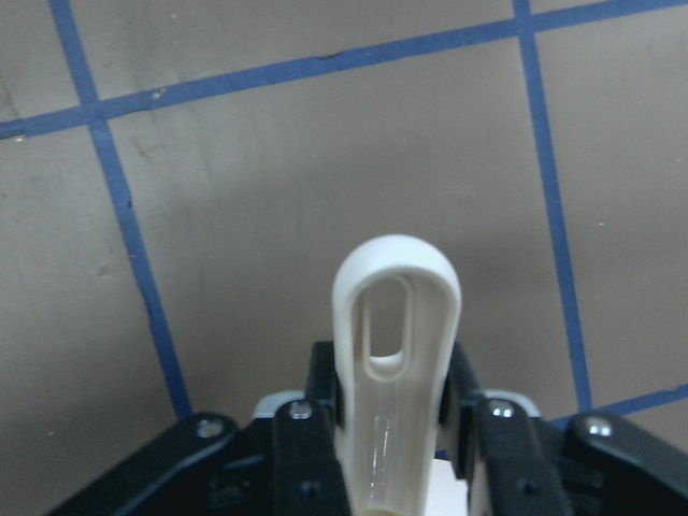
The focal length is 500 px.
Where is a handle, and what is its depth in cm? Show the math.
Pixel: (392, 392)
Opposite edges: (338, 375), (445, 375)
Size in the image = 445 - 338 = 107 px
Physical size ≈ 3.0 cm
Distance = focal length * physical size / size in the image = 500 * 3.0 / 107 = 14.0 cm
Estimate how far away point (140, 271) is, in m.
0.266
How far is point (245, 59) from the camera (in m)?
0.259
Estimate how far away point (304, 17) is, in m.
0.260
